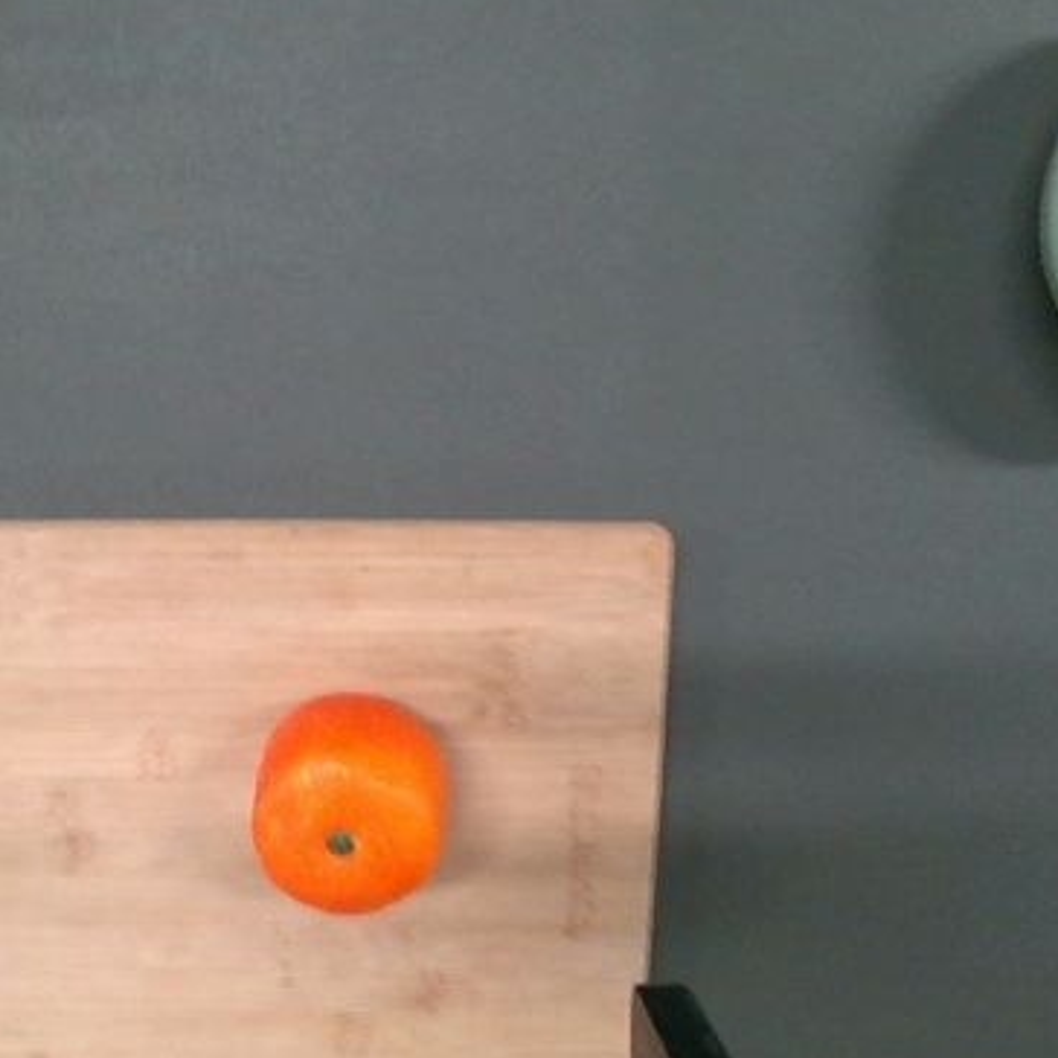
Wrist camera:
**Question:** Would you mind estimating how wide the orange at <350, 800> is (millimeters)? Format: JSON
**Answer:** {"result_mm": 63}

